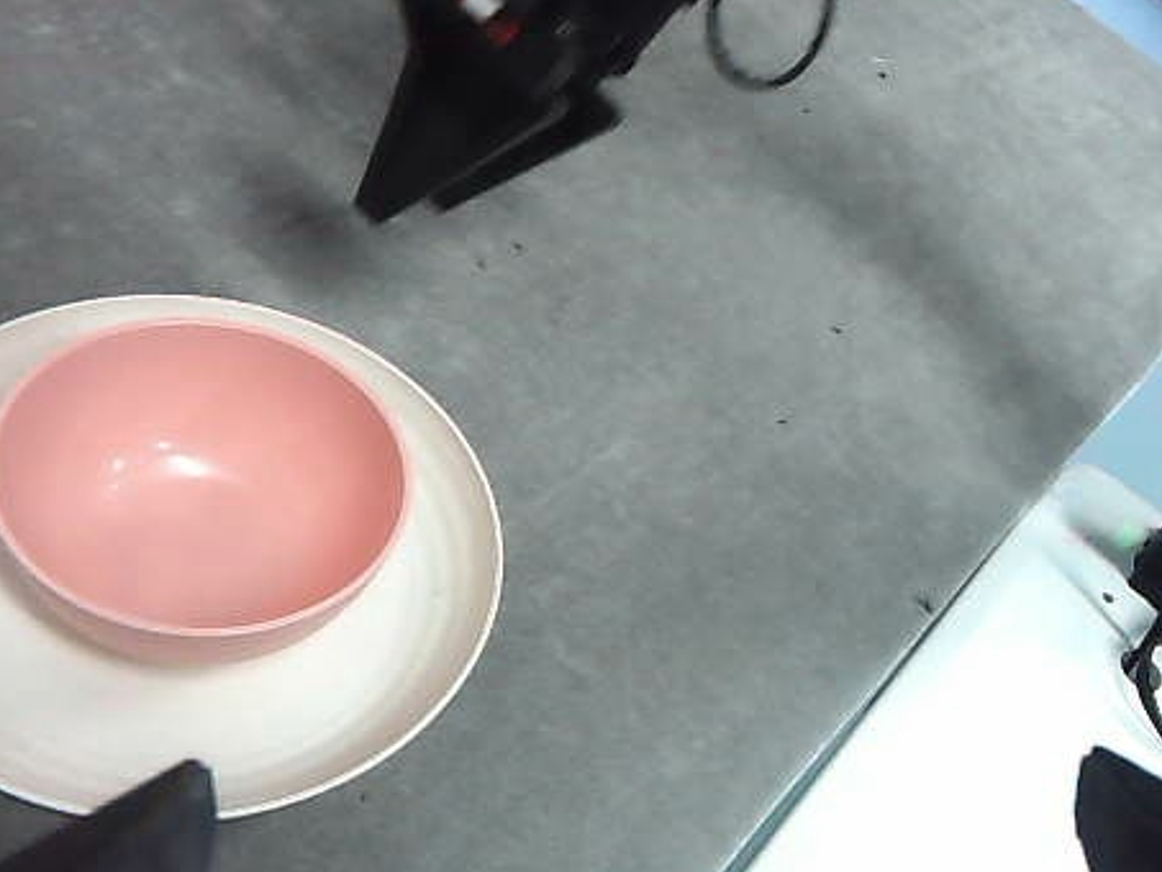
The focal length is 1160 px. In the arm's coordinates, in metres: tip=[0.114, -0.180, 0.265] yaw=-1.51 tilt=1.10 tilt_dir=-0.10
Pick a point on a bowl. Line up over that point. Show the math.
Bowl: at (196, 478)
Where the gripper would land: below the picture
Error right in the picture ≈ -0.097 m
Error up in the picture ≈ 0.219 m
Picture right, in the arm's axes = (cos(yaw), sin(yaw)) = (cos(-1.51), sin(-1.51)) = (0.061, -0.998)
Picture up, in the arm's axes = (-sin(yaw), cos(yaw)) = (0.998, 0.061)
Move = error right * picture right + error up * picture up = -0.097 * (0.061, -0.998) + 0.219 * (0.998, 0.061) = (0.213, 0.110) m
Goal = tip + move = (0.114, -0.180) + (0.213, 0.110) = (0.327, -0.070) m
Length of the move = sqrt(0.213^2 + 0.110^2) = 0.240 m
Already lined up (within 0.02 m)? 0.240 >= 0.02, so no
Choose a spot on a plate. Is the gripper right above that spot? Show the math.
Plate: at (427, 637)
Where the gripper would land: below the picture
Error right in the picture ≈ -0.010 m
Error up in the picture ≈ 0.171 m
Picture right, in the arm's axes = (cos(yaw), sin(yaw)) = (cos(-1.51), sin(-1.51)) = (0.061, -0.998)
Picture up, in the arm's axes = (-sin(yaw), cos(yaw)) = (0.998, 0.061)
Move = error right * picture right + error up * picture up = -0.010 * (0.061, -0.998) + 0.171 * (0.998, 0.061) = (0.170, 0.020) m
Goal = tip + move = (0.114, -0.180) + (0.170, 0.020) = (0.284, -0.160) m
Length of the move = sqrt(0.170^2 + 0.020^2) = 0.171 m
Lined up (within 0.02 m)? 0.171 >= 0.02, so no
